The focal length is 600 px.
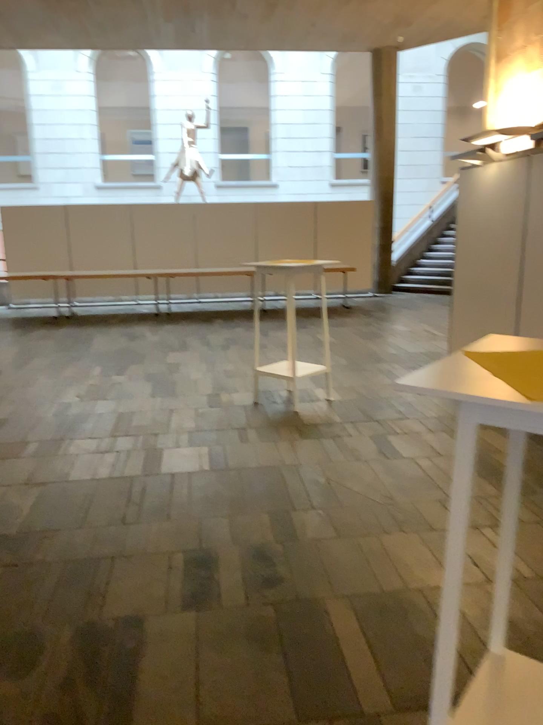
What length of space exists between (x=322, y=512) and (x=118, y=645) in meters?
1.29

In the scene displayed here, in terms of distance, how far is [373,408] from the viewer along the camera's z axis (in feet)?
16.1

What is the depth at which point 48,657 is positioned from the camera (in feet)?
7.01

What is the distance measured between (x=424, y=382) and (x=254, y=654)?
4.74 ft

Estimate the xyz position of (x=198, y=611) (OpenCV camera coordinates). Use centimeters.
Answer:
(-29, 99, 237)

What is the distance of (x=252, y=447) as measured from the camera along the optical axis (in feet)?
13.5

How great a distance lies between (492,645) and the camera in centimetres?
165

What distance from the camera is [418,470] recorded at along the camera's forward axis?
12.1ft

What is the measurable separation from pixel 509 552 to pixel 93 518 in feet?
7.28

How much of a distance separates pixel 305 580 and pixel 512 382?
1703 mm

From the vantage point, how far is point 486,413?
1037 mm

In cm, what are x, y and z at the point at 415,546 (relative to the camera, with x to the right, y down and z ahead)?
(67, 86, 281)

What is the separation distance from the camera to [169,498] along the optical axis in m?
3.35

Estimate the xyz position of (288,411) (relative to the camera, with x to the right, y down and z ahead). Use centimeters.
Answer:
(13, 40, 481)

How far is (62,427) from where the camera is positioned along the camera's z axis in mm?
4551

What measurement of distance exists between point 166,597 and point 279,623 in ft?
1.61

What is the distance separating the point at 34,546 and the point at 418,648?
1.82 metres

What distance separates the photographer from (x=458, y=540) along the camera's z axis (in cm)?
122
